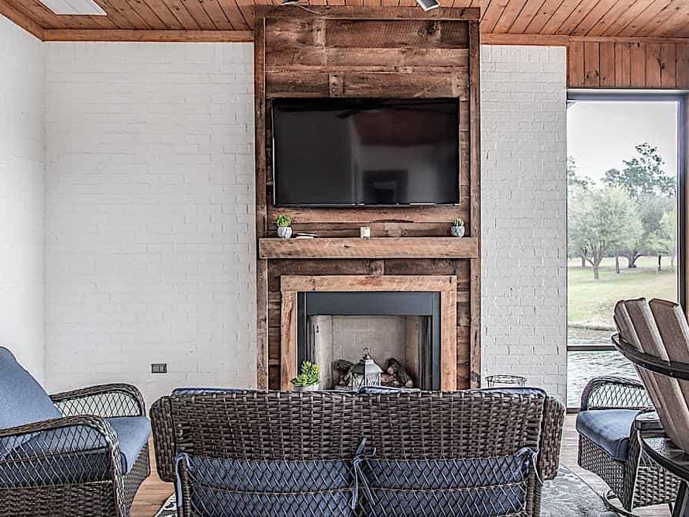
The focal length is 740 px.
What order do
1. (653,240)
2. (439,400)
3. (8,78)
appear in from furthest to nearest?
(653,240) → (8,78) → (439,400)

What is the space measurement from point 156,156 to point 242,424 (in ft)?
10.8

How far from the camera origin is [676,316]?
4.76ft

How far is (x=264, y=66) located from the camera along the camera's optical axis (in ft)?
16.9

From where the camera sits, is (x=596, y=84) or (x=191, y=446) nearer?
(x=191, y=446)

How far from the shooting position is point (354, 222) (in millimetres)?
5199

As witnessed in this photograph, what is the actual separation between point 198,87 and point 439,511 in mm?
3757

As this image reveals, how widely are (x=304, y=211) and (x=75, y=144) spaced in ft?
5.60

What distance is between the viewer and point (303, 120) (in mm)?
5113

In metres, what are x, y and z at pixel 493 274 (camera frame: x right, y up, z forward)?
(1.09, -0.12, 5.40)

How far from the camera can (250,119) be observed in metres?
5.32

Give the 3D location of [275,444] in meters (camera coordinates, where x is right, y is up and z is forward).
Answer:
(-0.23, -0.62, 2.48)

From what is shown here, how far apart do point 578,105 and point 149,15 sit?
10.7ft

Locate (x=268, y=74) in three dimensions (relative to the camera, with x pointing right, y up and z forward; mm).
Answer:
(-529, 1279, 5173)

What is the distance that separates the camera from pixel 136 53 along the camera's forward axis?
17.4 ft

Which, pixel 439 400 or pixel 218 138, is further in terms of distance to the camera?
pixel 218 138

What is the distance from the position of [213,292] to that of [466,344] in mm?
1836

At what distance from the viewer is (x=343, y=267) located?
203 inches

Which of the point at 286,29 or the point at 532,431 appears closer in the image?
the point at 532,431

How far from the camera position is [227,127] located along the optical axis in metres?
5.32

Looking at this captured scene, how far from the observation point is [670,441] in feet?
5.29

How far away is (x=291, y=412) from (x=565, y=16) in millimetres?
3771

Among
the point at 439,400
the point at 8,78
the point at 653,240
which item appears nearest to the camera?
the point at 439,400
